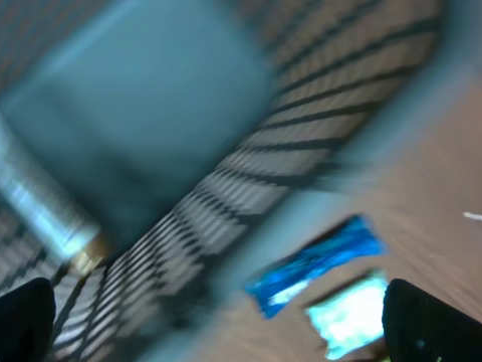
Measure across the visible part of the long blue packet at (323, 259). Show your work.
True size ≈ 18.7 cm
Opposite edges: (256, 299), (371, 232)
Apparent size = sqrt((371 - 256)^2 + (299 - 232)^2) = 133 px
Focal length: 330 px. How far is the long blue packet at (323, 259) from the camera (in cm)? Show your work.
Distance from the camera = focal length * true size / apparent size = 330 * 18.7 / 133 = 46.4 cm
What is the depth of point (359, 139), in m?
0.18
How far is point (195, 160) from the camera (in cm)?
41.1
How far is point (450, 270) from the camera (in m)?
0.50
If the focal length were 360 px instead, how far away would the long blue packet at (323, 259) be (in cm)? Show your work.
Distance from the camera = focal length * true size / apparent size = 360 * 18.7 / 133 = 50.6 cm
